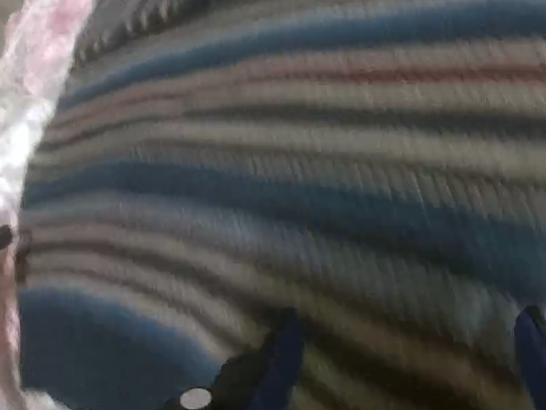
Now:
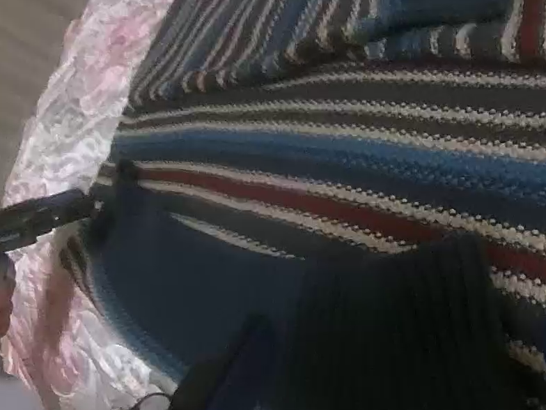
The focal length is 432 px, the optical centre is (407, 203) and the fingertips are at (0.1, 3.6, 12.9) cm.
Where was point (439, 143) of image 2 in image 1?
[369, 6]
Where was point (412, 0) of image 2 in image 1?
out of view
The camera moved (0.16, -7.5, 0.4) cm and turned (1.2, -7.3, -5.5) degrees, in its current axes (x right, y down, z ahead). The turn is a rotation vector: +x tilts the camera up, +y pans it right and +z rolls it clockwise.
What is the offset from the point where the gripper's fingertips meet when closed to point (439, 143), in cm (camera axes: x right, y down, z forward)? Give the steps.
In image 1: (369, 6)
Lens distortion: too large to triangulate
Depth by eye ≈ 22.6 cm
Right of the camera = (x − centre x) × depth / focal length = (439 − 407) × 22.6 / 432 = 1.7 cm
Down from the camera = (y − centre y) × depth / focal length = (143 − 203) × 22.6 / 432 = -3.1 cm
Offset = (right, down, depth) − fingertips = (1.7, -3.1, 22.6) − (0.1, 3.6, 12.9) = (1.6, -6.7, 9.7) cm
Would the fingertips close on that exact spot? no
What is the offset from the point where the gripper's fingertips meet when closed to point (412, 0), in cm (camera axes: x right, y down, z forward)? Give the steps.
In image 1: out of view, so can't triangulate
Depth by eye ≈ 26.4 cm
Right of the camera ≈ 0.3 cm
Down from the camera ≈ -13.5 cm
Offset = (right, down, depth) − fingertips = (0.3, -13.5, 26.4) − (0.1, 3.6, 12.9) = (0.2, -17.1, 13.5) cm
Would the fingertips close on that exact spot? no
